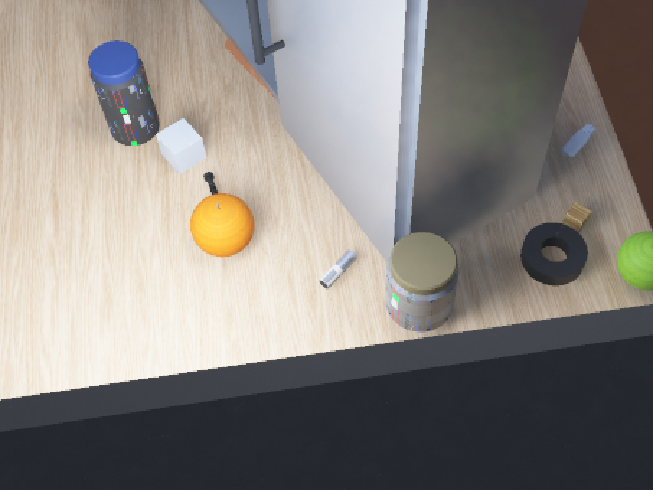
[INFO] the cube at (180, 146) vs pixel (411, 88) closest: pixel (411, 88)
[INFO] depth to the plug at (577, 141): 1140 millimeters
[INFO] the battery at (338, 268) depth value: 1060 millimeters
[INFO] pixel (134, 353) camera range: 1030 millimeters
[INFO] pixel (577, 77) camera range: 1212 millimeters
[INFO] pixel (554, 58) distance from lens: 896 millimeters
